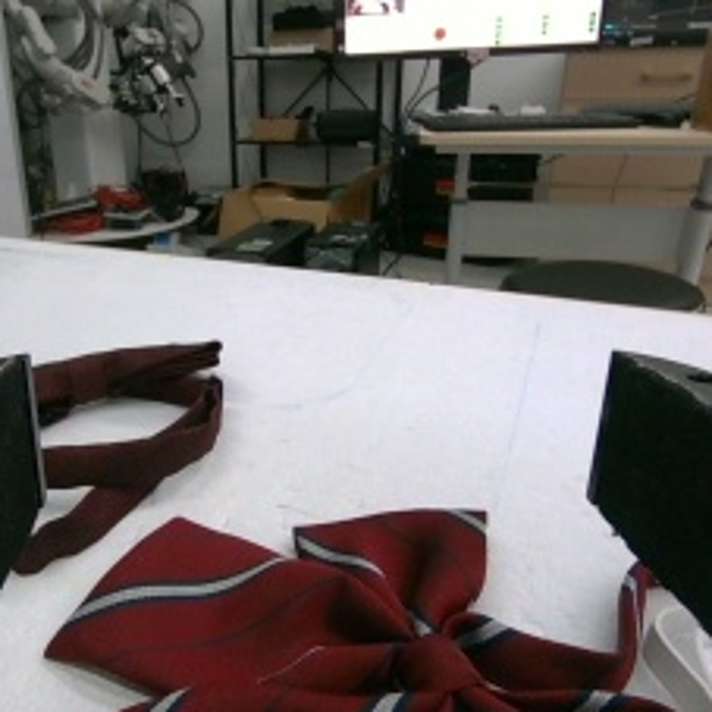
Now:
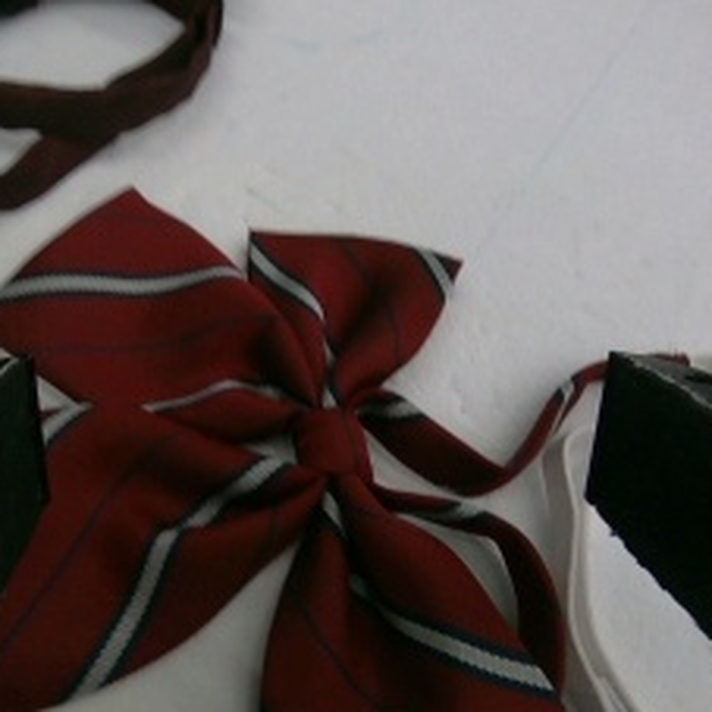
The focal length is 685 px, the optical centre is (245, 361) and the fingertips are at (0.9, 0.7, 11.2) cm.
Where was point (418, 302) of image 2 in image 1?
[465, 542]
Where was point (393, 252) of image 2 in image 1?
[424, 516]
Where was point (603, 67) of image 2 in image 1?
[522, 383]
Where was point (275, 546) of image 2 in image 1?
out of view
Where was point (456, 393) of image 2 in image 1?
[532, 624]
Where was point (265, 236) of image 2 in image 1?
[308, 528]
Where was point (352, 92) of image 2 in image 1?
[339, 428]
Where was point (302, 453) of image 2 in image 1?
[415, 685]
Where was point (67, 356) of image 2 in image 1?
[152, 654]
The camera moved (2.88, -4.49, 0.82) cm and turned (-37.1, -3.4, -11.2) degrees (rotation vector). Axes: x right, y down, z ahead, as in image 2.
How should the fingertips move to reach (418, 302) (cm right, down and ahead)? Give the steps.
Match in image 1: (465, 542)
Lens distortion: small
Without the rotation = (465, 542) rotated by (37.1, 3.4, 11.2) degrees = (522, 130)
Disparity in y = 130 - 302 = -172 px
Pixels from centre = 130 - 361 = -231 px
Depth = (focal length × move down - pixels from centre × move ahead) / disparity = (685 × (-4.49) - (-231) × 0.82) / (-172) = (-3075.65 - (-189.42)) / (-172) = -2886.23 / (-172) = 16.8 cm
Right of the camera = (x - centre x) × depth / focal length = (418 - 245) × 16.8 / 685 = 4.2 cm
Down from the camera = (y - centre y) × depth / focal length = (302 - 361) × 16.8 / 685 = -1.4 cm
Offset = (right, down, depth) - fingertips = (4.2, -1.4, 16.8) - (0.9, 0.7, 11.2) = (3.3, -2.1, 5.6) cm
If I closed now, would that point be between the fingertips? no
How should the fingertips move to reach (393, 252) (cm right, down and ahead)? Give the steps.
Match in image 1: (424, 516)
Lens distortion: small
Without the rotation = (424, 516) rotated by (37.1, 3.4, 11.2) degrees = (491, 94)
Disparity in y = 94 - 252 = -158 px
Pixels from centre = 94 - 361 = -267 px
Depth = (focal length × move down - pixels from centre × move ahead) / disparity = (685 × (-4.49) - (-267) × 0.82) / (-158) = (-3075.65 - (-218.94)) / (-158) = -2856.71 / (-158) = 18.1 cm
Right of the camera = (x - centre x) × depth / focal length = (393 - 245) × 18.1 / 685 = 3.9 cm
Down from the camera = (y - centre y) × depth / focal length = (252 - 361) × 18.1 / 685 = -2.9 cm
Offset = (right, down, depth) - fingertips = (3.9, -2.9, 18.1) - (0.9, 0.7, 11.2) = (3.0, -3.6, 6.9) cm
If I closed now, would that point be between the fingertips? no
